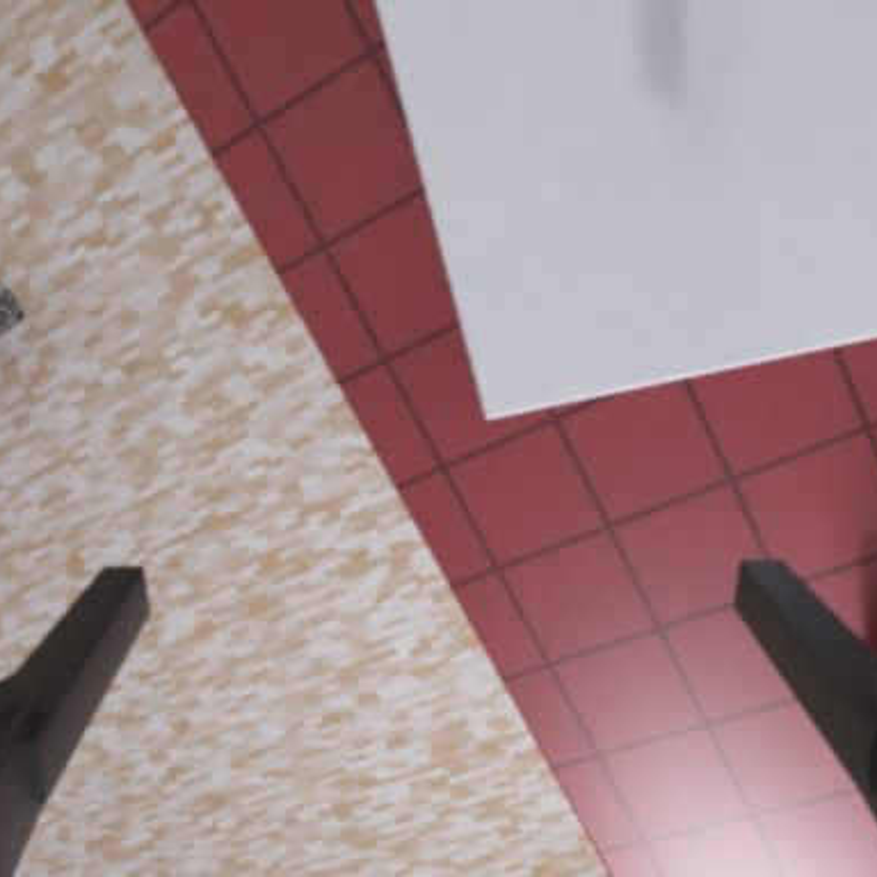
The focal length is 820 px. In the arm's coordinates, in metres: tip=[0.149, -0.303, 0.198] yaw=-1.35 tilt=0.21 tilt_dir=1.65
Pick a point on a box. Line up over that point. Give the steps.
Box: pixel (658, 183)
Going straight down, the gripper lands at: (509, 396)
Gap right in the picture ≈ 0.036 m
Gap up in the picture ≈ 0.066 m
Picture right, in the arm's axes = (cos(yaw), sin(yaw)) = (cos(-1.35), sin(-1.35)) = (0.219, -0.976)
Picture up, in the arm's axes = (-sin(yaw), cos(yaw)) = (0.976, 0.219)
Move = gap right × picture right + gap up × picture up = 0.036 × (0.219, -0.976) + 0.066 × (0.976, 0.219) = (0.072, -0.021) m
Goal = tip + move = (0.149, -0.303) + (0.072, -0.021) = (0.221, -0.324) m
Distance to move = √(0.072² + (-0.021)²) = 0.075 m
Lined up already (within 0.02 m)? 0.075 ≥ 0.02, so no
